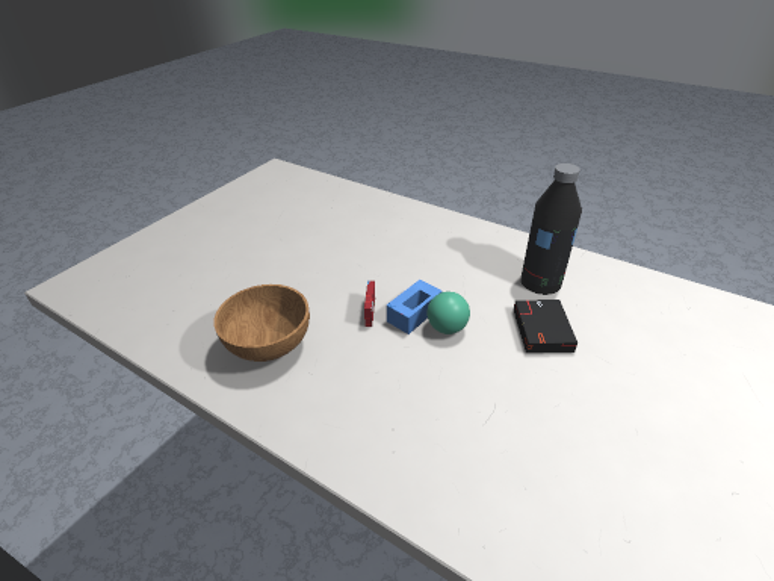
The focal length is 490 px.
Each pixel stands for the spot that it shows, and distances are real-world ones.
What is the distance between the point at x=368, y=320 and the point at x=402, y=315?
2 in.

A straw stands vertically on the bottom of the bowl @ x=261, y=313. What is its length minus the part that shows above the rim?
2 in.

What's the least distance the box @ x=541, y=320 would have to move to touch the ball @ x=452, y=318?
3 in.

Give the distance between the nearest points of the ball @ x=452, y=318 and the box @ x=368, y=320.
3 in.

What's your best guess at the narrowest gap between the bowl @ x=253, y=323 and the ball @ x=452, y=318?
6 in.

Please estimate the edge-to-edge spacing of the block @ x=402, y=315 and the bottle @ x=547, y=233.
5 in.

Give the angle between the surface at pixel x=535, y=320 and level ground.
0°.

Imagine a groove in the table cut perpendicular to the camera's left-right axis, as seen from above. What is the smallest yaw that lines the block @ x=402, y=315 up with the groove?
42°.

